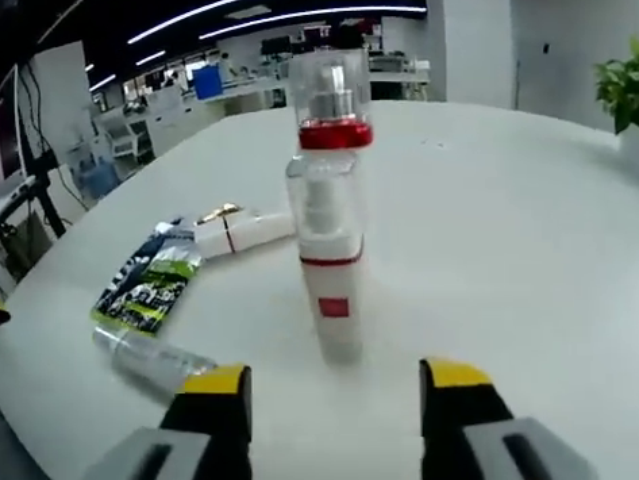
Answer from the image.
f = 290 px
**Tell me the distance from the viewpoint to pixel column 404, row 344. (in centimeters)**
The estimated depth of pixel column 404, row 344 from the camera is 17.1 centimeters.

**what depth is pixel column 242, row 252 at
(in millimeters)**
Pixel column 242, row 252 lies at roughly 275 millimeters from the camera.

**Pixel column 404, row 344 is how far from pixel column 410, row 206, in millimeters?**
The real-world distance between pixel column 410, row 206 and pixel column 404, row 344 is approximately 181 millimeters.

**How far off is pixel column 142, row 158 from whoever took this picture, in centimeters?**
The z-distance from the camera to pixel column 142, row 158 is 281.0 centimeters.

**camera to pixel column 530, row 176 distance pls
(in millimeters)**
The depth of pixel column 530, row 176 is 350 millimeters.

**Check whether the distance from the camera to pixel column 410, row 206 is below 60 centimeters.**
Yes

